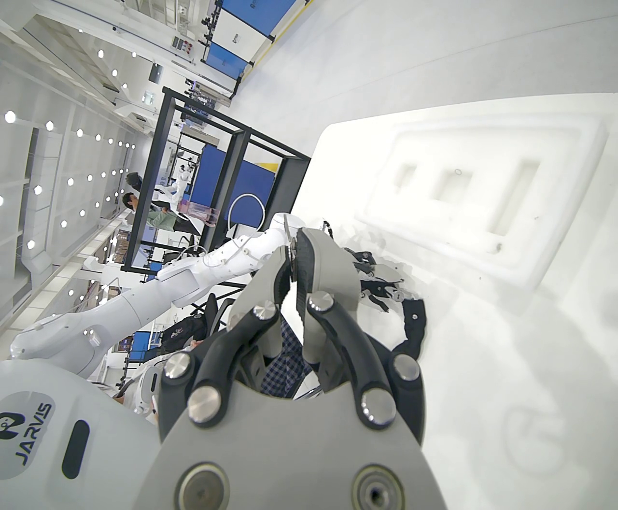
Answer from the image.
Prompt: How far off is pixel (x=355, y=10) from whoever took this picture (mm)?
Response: 1902

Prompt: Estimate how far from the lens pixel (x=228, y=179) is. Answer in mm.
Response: 1094

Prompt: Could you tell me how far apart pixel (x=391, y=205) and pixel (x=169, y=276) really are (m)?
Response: 0.513

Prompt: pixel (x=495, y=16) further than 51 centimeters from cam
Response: Yes

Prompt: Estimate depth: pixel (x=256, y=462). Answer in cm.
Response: 4.9

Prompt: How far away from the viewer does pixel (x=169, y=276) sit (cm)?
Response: 53.8

